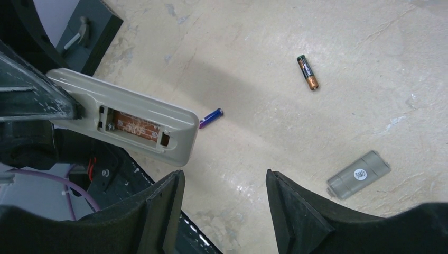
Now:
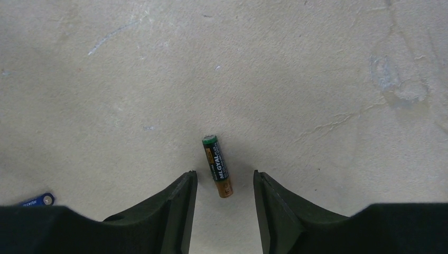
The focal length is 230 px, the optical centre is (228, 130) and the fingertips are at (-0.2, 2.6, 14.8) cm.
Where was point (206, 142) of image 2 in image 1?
[299, 57]
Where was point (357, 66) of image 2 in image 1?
out of view
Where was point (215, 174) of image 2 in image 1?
[305, 73]
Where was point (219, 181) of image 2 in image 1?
[308, 77]
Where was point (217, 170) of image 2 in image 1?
[306, 71]
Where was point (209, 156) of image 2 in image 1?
[301, 64]
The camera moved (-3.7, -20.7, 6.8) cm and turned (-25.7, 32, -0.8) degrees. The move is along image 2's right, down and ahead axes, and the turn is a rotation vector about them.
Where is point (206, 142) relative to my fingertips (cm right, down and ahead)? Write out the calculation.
Same point in image 1: (299, 57)
Lens distortion: small
Without the rotation = (299, 57) rotated by (25.7, -32, 0.8) degrees = (168, -86)
Parallax in y = -86 - 142 = -228 px
Pixels from centre = -86 - 130 = -216 px
Depth = (focal length * move down - pixels from centre * move ahead) / parallax = (230 * (-20.7) - (-216) * 6.8) / (-228) = (-4761 - (-1468.8)) / (-228) = -3292.2 / (-228) = 14.4 cm
Right of the camera = (x - centre x) * depth / focal length = (206 - 228) * 14.4 / 230 = -1.4 cm
Down from the camera = (y - centre y) * depth / focal length = (142 - 130) * 14.4 / 230 = 0.8 cm
Offset = (right, down, depth) - fingertips = (-1.4, 0.8, 14.4) - (-0.2, 2.6, 14.8) = (-1.2, -1.8, -0.4) cm
Between the fingers? maybe
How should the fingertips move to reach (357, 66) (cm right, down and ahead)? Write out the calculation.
Same point in image 1: out of view, so can't triangulate
Estimated depth ≈ 14.1 cm
Right of the camera = (x - centre x) * depth / focal length = (357 - 228) * 14.1 / 230 = 7.9 cm
Down from the camera = (y - centre y) * depth / focal length = (66 - 130) * 14.1 / 230 = -3.9 cm
Offset = (right, down, depth) - fingertips = (7.9, -3.9, 14.1) - (-0.2, 2.6, 14.8) = (8.1, -6.5, -0.7) cm
Between the fingers? no
